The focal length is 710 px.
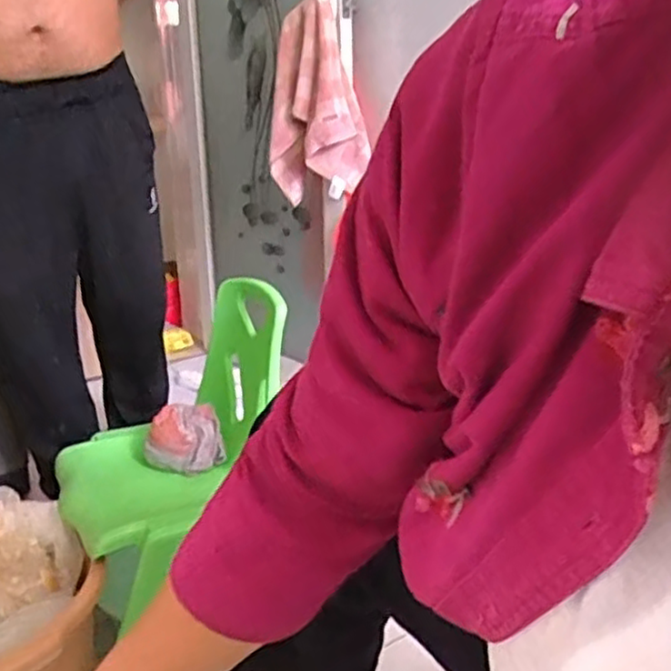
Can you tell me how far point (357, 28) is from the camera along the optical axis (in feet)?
5.125

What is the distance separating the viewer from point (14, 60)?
1027mm

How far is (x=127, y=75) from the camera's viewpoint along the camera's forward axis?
1.172 m

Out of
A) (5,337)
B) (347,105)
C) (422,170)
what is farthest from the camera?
(347,105)

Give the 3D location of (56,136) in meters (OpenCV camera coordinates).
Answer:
(-0.438, -0.312, 1.117)

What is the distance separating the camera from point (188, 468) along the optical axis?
1055 millimetres

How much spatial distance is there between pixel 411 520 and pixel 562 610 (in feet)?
0.347

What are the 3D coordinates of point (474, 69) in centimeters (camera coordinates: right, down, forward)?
(4.5, -8.6, 23.0)

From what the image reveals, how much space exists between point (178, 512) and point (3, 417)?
2.076 ft

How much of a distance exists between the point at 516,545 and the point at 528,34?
0.177 m

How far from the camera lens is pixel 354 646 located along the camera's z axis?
0.739m

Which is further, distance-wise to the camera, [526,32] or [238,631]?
[238,631]

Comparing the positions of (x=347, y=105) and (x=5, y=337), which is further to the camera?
(x=347, y=105)

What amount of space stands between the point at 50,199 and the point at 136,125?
0.193 m

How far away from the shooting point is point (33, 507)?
3.183ft

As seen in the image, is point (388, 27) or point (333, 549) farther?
point (388, 27)

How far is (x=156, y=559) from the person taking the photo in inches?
34.03

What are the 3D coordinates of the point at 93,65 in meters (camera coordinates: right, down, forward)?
(-0.381, -0.425, 1.116)

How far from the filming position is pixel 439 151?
0.262 metres

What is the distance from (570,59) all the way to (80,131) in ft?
3.573

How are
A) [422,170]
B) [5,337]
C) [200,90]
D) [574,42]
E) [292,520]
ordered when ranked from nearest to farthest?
[574,42]
[422,170]
[292,520]
[5,337]
[200,90]

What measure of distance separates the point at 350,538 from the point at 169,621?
0.520 feet

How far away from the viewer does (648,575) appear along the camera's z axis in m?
0.227
